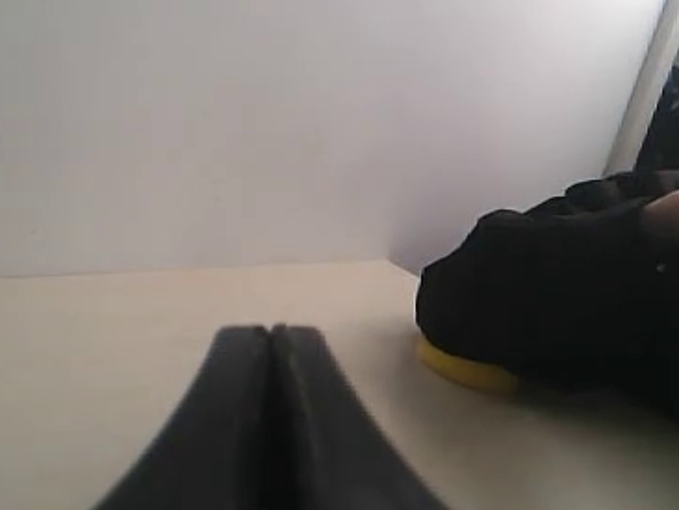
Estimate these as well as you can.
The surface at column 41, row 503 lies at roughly 52 cm from the camera.
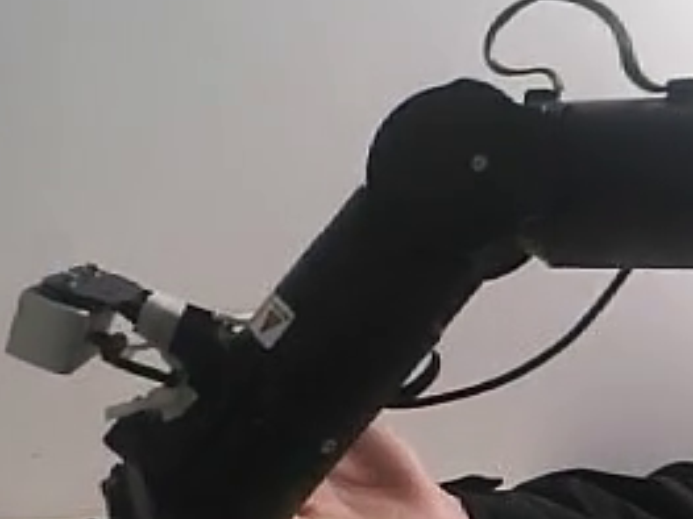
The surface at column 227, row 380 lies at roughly 43 cm from the camera.
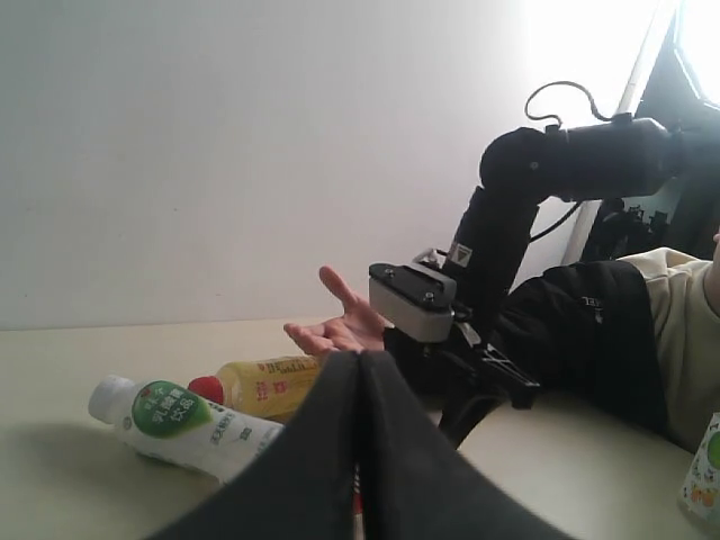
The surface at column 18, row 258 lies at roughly 64 cm from the camera.
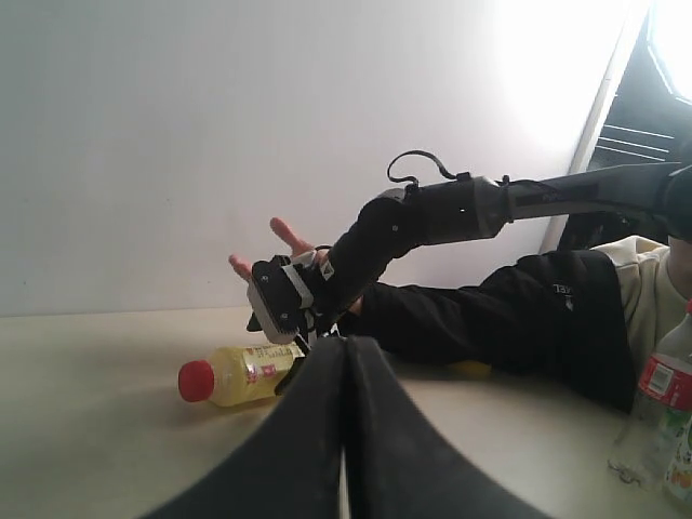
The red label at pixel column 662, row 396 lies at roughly 55 cm from the camera.
